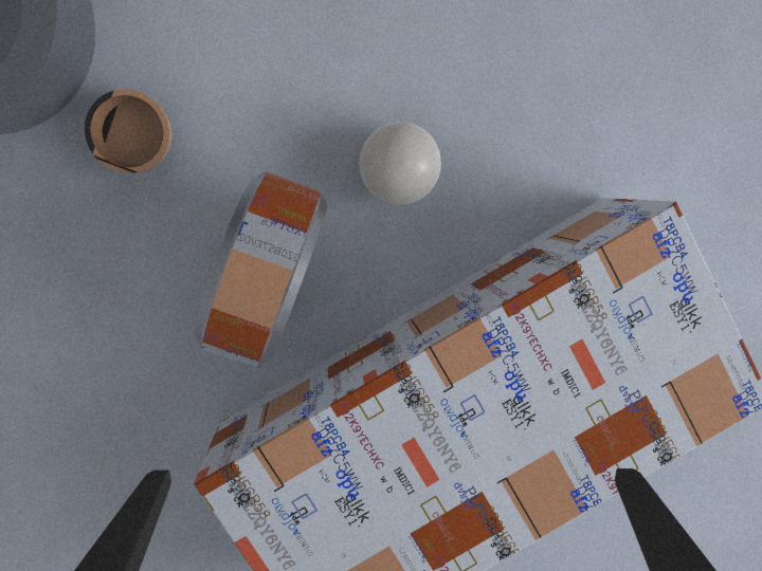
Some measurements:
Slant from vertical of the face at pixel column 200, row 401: 90°
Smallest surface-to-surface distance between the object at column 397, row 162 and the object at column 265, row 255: 2.3 cm
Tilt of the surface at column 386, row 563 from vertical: 90°
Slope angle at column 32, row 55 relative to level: 0°
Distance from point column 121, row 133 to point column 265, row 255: 12.1 cm
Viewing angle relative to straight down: 10°
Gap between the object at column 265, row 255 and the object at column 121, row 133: 4.6 cm
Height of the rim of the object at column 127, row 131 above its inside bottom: 1.2 cm
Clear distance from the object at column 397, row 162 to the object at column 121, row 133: 9.1 cm
